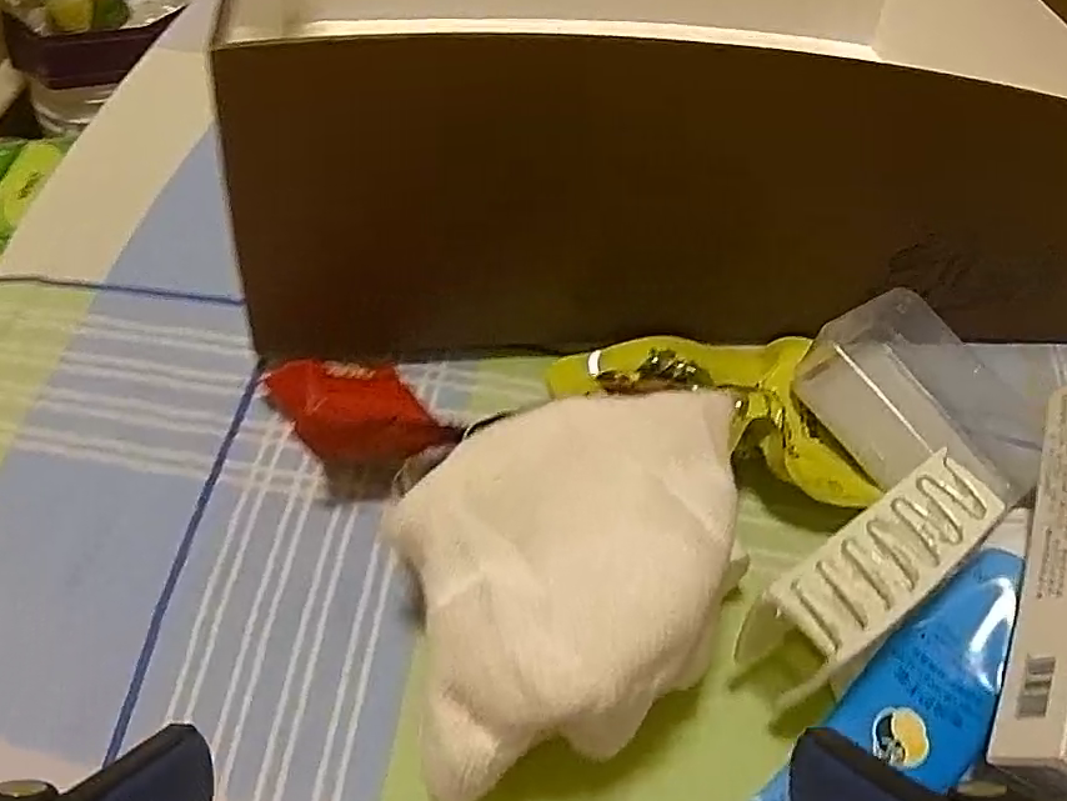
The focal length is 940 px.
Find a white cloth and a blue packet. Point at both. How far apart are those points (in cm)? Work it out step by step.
White cloth: at (572, 542), depth ≈ 20.3 cm
Blue packet: at (918, 706), depth ≈ 24.0 cm
Difference across the image ≈ 11.2 cm
Depth difference = 24.0 − 20.3 = 3.7 cm
Distance = √(difference across the image² + depth difference²) = √(11.2² + 3.7²) = 11.8 cm
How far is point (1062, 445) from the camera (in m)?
0.243
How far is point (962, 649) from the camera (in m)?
0.244
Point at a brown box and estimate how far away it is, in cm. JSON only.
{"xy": [544, 85], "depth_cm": 22.6}
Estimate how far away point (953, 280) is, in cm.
30.7
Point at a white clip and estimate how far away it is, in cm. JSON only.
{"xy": [871, 576], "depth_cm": 22.4}
